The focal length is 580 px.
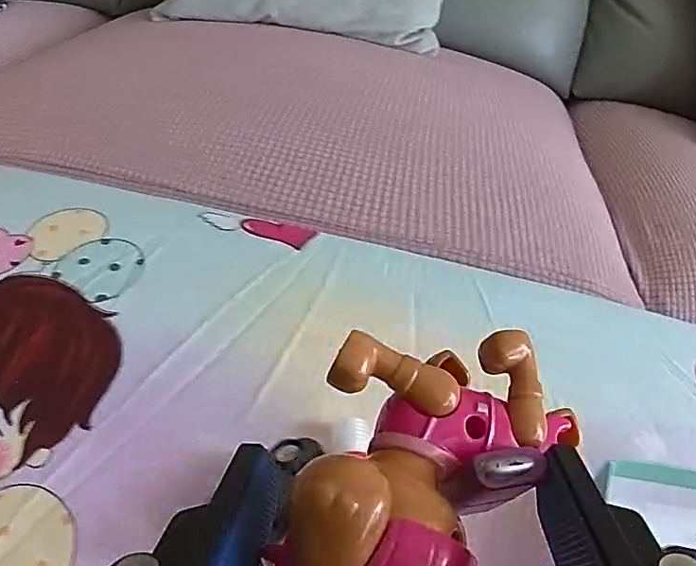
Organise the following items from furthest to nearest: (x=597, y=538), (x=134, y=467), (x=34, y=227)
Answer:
(x=34, y=227)
(x=134, y=467)
(x=597, y=538)

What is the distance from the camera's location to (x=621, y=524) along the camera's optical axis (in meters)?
0.082

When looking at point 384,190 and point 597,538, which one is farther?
point 384,190

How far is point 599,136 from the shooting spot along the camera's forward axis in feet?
2.452

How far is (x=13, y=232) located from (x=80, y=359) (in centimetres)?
13.5

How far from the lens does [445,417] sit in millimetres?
115

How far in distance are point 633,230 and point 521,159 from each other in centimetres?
13.8

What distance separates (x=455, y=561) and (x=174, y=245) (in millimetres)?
310

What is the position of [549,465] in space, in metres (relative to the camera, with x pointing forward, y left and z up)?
(0.104, -0.039, -0.035)

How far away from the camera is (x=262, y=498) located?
4.23 inches

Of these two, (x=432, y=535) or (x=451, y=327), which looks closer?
(x=432, y=535)

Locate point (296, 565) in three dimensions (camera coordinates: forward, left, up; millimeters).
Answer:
(95, 10, -50)

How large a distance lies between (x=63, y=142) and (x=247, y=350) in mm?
315

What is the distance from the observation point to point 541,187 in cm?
51.6

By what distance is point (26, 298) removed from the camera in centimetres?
30.8

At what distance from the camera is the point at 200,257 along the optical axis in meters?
0.360

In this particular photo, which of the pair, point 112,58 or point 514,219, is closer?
point 514,219

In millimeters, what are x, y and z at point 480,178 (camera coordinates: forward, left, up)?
(510, -119, 95)

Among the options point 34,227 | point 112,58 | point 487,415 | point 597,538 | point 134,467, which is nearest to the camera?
point 597,538

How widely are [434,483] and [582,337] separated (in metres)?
0.282

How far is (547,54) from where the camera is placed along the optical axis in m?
0.842

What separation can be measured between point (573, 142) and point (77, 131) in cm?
56.1

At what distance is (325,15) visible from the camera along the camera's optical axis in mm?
721
